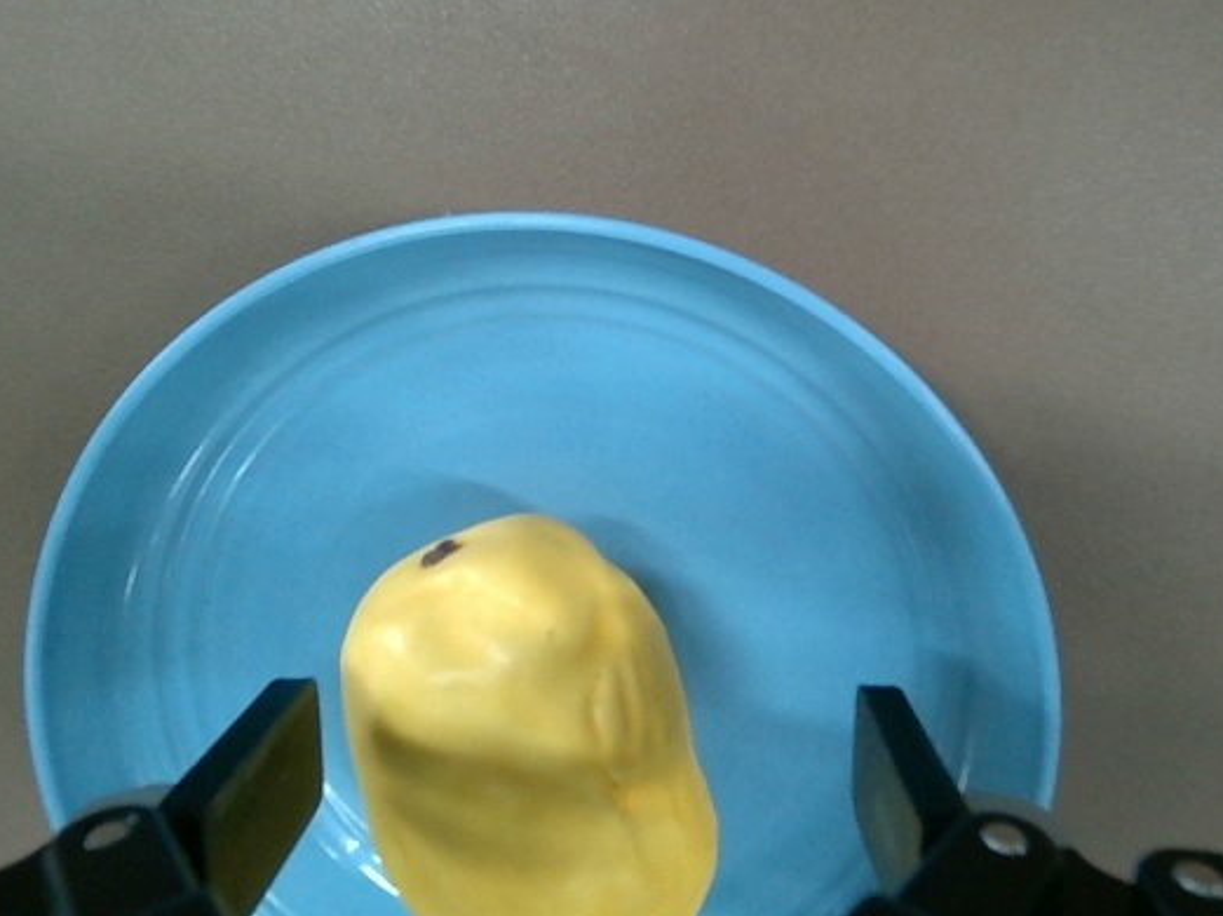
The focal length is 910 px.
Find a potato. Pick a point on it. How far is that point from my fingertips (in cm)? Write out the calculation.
Where the fingertips would meet: at (596, 705), depth ≈ 16.4 cm
Potato: at (526, 726), depth ≈ 14.4 cm
Forward = object depth - fingertip depth = 14.4 - 16.4 = -2.0 cm
Right of the fingertips ≈ -1.0 cm
Down from the fingertips ≈ -0.4 cm
Total distance = sqrt(forward^2 + right^2 + down^2) = sqrt((-2.0)^2 + (-1.0)^2 + (-0.4)^2) = 2.3 cm
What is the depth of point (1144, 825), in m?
0.199
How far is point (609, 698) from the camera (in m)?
0.148
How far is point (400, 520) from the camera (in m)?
0.187
